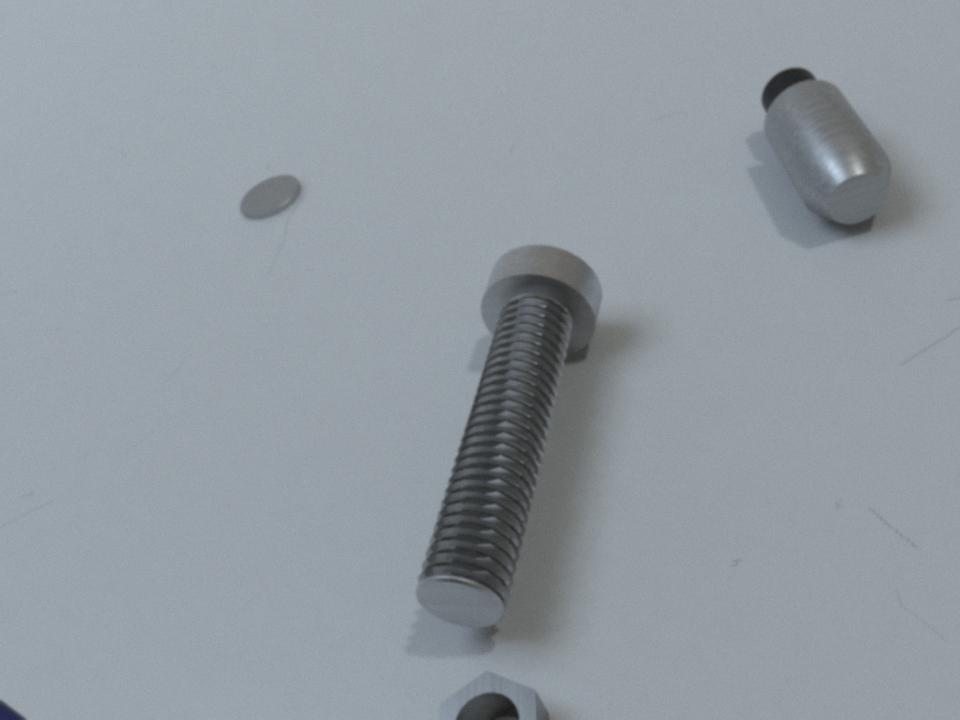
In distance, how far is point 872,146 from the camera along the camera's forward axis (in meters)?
0.211

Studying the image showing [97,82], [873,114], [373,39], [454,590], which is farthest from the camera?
[97,82]

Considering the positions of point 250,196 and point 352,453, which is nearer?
point 352,453

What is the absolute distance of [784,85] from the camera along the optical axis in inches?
9.37

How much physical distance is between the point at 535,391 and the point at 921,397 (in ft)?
0.231

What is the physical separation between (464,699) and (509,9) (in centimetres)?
26.2

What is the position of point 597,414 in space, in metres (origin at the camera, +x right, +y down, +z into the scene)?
(0.024, 0.011, 0.206)

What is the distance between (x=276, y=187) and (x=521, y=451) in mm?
163

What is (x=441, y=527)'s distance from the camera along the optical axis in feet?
0.574

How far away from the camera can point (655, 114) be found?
10.89 inches

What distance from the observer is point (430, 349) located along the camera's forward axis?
0.776ft

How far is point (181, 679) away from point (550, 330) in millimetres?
98

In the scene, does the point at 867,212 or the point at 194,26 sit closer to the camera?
the point at 867,212

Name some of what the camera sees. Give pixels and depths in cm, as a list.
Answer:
- coin (270, 197): 30.8 cm

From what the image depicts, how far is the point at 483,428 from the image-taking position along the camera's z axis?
0.186 meters

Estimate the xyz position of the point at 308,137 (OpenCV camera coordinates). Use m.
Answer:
(-0.057, -0.074, 0.333)

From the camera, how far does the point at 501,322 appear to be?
0.206m

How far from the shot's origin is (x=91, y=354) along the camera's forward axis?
0.282 meters
